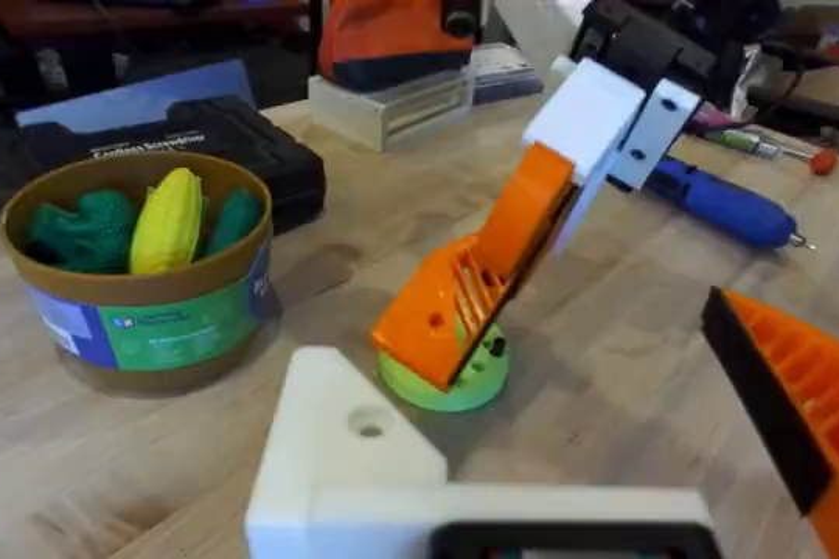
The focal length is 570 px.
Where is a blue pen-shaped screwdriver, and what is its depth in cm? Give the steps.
Location: (712, 199)
Opposite edges: (722, 230), (744, 189)
Apparent size = √((744 − 722)² + (230 − 189)²) = 47 px
Real size ≈ 4.5 cm
Distance = focal length × real size ÷ apparent size = 570 × 4.5 ÷ 47 = 54.6 cm
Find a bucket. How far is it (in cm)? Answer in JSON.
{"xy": [156, 331], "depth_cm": 30.1}
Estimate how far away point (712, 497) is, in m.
0.333
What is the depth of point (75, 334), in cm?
30.0
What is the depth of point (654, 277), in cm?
50.6
